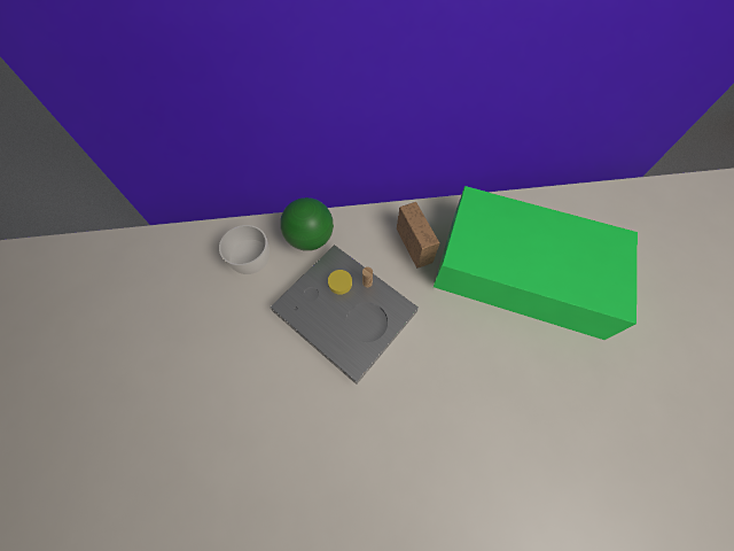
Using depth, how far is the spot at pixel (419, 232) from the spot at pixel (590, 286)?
Roughly 19.6 centimetres.

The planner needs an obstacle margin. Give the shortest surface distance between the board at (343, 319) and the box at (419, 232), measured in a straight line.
Roughly 4.7 centimetres.

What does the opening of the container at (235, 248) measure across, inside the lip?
Roughly 5.5 centimetres.

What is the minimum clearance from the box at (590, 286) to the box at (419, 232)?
Roughly 0.9 centimetres.

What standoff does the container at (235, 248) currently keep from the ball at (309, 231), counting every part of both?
Roughly 2.0 centimetres.

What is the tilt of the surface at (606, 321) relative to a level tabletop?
Roughly 90 degrees.

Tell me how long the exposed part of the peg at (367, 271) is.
Roughly 3.0 centimetres.

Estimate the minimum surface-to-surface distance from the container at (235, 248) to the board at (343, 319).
Roughly 5.0 centimetres.

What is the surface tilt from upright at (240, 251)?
Roughly 89 degrees.

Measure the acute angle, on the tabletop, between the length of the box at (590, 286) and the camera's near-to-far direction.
Roughly 72 degrees.

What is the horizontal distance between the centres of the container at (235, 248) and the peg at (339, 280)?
Roughly 12.9 centimetres.

